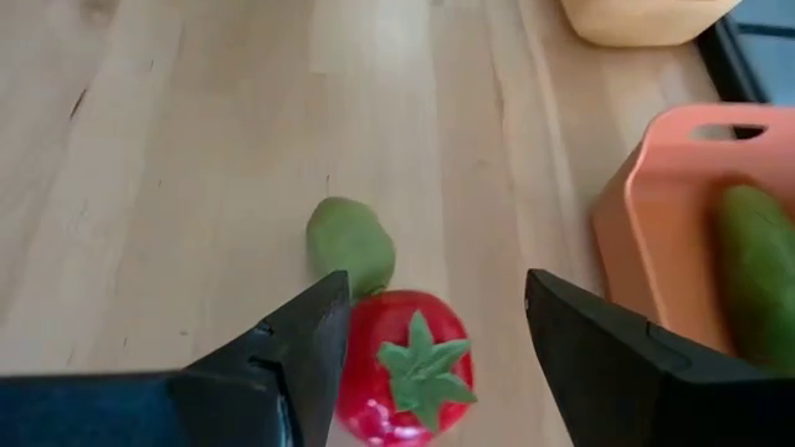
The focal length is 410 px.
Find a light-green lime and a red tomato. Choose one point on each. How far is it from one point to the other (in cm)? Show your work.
Light-green lime: at (352, 243), depth ≈ 20.7 cm
Red tomato: at (404, 361), depth ≈ 16.0 cm
Offset in the image plane ≈ 5.1 cm
Depth offset = 20.7 − 16.0 = 4.7 cm
Distance = √(offset in the image plane² + depth offset²) = √(5.1² + 4.7²) = 6.9 cm
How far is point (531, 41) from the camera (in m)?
0.335
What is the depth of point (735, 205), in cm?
25.5
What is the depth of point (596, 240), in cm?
26.4
